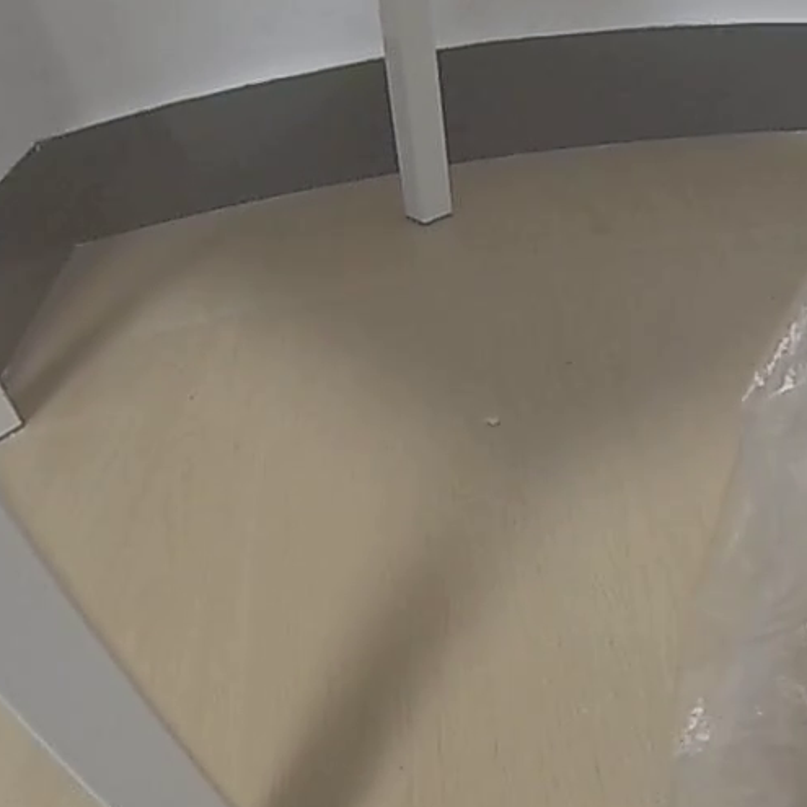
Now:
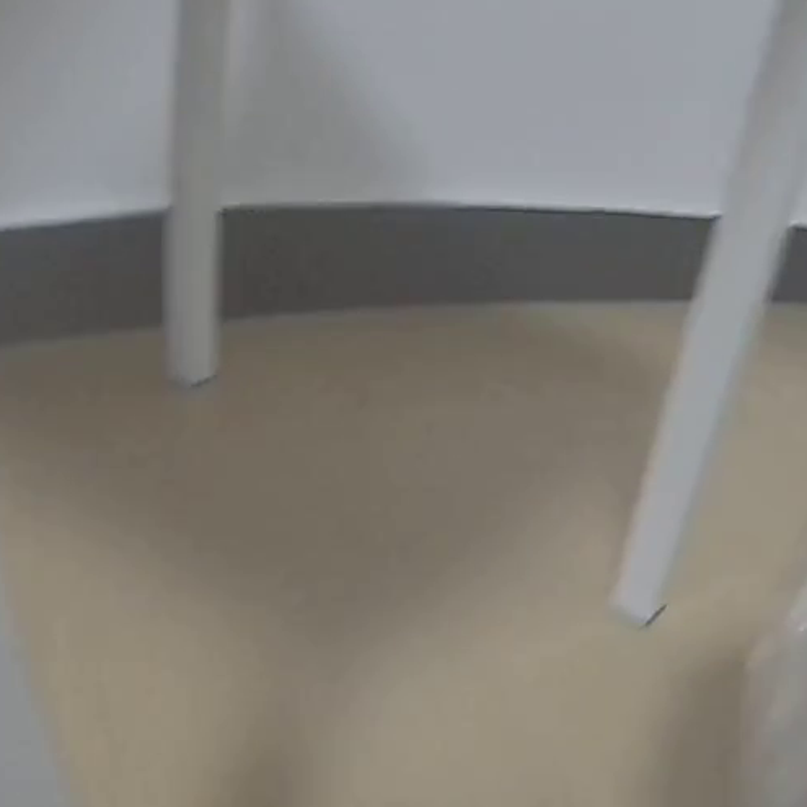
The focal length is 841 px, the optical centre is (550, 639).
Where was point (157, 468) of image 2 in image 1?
[378, 302]
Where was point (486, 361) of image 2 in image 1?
[739, 187]
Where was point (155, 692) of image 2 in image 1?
[338, 507]
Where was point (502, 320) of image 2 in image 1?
[763, 147]
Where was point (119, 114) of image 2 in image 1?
out of view
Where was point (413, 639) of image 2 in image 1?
[606, 462]
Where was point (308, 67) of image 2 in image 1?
out of view
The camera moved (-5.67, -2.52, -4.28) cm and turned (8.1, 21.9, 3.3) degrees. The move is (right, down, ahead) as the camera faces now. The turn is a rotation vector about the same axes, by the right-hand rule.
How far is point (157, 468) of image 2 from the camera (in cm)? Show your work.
Match in image 1: (378, 302)
Lens distortion: too large to triangulate
Estimated depth ≈ 48.8 cm
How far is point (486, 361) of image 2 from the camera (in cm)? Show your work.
Match in image 1: (739, 187)
Lens distortion: too large to triangulate
Estimated depth ≈ 66.9 cm
